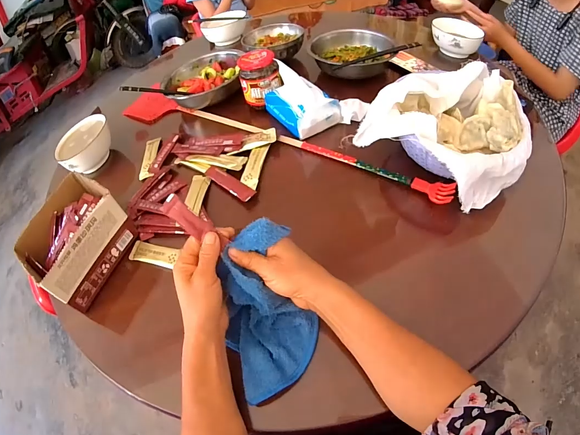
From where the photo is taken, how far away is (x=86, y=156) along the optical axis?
58.7cm

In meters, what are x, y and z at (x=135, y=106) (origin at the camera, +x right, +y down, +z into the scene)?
(-0.393, -0.279, 0.744)

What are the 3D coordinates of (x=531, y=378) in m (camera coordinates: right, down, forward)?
(0.703, 0.478, 0.713)

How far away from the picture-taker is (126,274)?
510mm

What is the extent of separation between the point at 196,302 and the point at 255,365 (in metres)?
0.10

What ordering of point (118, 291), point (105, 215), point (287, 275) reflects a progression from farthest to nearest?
point (118, 291) → point (105, 215) → point (287, 275)

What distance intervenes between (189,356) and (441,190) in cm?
40.4

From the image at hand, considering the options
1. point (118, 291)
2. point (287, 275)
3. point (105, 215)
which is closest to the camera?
point (287, 275)

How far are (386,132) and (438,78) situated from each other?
0.601 ft

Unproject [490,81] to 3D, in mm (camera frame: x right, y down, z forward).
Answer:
(339, -241, 466)

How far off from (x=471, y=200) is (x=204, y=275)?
0.36 m

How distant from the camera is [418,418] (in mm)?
275

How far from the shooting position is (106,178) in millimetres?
655

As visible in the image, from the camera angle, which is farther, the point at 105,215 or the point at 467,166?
the point at 105,215

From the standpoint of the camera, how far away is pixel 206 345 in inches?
12.93

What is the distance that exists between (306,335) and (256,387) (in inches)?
3.39

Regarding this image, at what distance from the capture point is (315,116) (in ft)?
1.80

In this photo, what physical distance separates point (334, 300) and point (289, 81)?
1.344 feet

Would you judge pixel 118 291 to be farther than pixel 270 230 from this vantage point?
Yes

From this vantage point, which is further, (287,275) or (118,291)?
(118,291)

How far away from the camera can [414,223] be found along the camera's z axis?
543mm

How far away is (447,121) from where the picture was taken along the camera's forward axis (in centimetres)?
48.0

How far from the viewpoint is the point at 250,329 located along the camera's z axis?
15.16 inches
